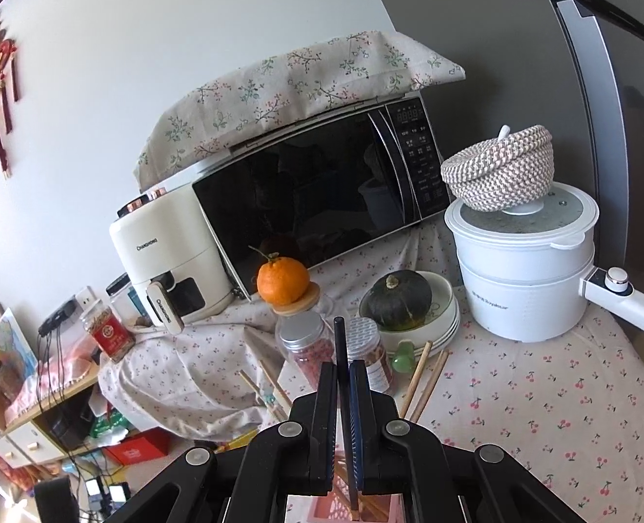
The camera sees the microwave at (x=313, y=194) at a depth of 52.3 centimeters.
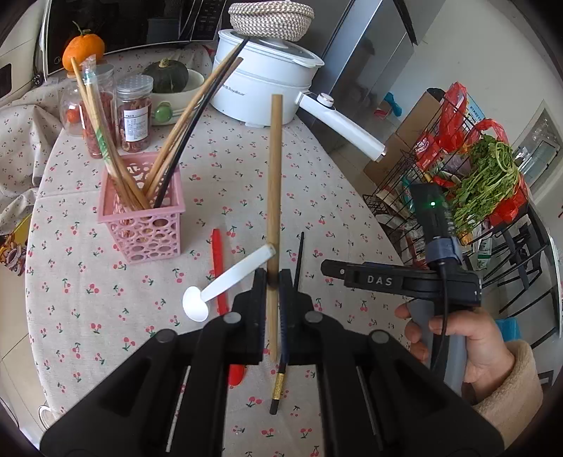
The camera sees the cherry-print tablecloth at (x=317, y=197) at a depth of 37.7 centimeters.
